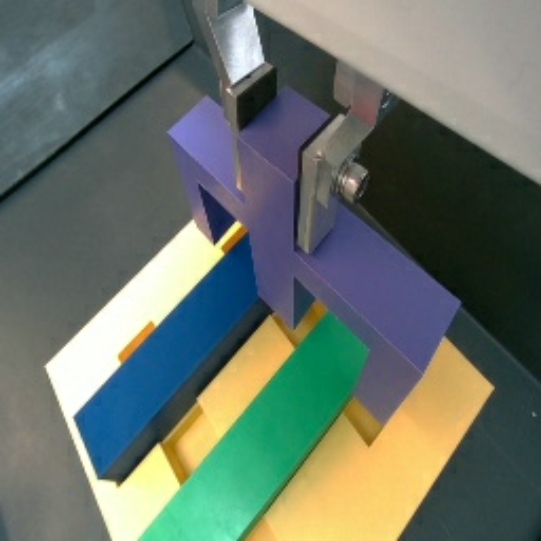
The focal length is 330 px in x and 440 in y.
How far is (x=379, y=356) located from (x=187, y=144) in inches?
5.14

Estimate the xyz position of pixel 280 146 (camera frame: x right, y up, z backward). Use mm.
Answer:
(6, 37, -131)

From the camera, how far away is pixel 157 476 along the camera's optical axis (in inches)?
8.53

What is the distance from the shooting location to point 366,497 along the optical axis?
19.9cm

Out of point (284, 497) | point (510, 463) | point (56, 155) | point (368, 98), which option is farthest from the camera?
point (56, 155)

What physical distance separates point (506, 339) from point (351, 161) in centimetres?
23.7

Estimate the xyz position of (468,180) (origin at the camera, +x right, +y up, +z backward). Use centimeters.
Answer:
(14.7, 4.9, -23.7)

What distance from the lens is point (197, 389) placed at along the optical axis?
0.232 meters

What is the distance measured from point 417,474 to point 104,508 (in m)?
0.200

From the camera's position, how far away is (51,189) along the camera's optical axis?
1.305 ft

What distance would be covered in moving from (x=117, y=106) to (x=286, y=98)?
378 mm

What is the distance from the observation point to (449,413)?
21.1 centimetres

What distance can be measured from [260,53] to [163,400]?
16.0 cm

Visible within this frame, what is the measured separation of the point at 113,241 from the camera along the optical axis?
359 mm

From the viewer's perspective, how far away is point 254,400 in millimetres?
200

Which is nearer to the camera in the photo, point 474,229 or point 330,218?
point 330,218

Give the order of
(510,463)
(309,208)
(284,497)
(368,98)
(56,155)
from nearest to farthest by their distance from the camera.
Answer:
(368,98), (309,208), (284,497), (510,463), (56,155)

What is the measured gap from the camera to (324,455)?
211mm

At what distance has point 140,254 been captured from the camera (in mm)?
348

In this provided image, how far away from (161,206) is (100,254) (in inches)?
2.99

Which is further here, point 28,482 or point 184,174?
point 28,482

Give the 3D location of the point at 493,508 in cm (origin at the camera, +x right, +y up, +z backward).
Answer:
(16.4, -12.8, -23.5)

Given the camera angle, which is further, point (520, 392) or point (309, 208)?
point (520, 392)
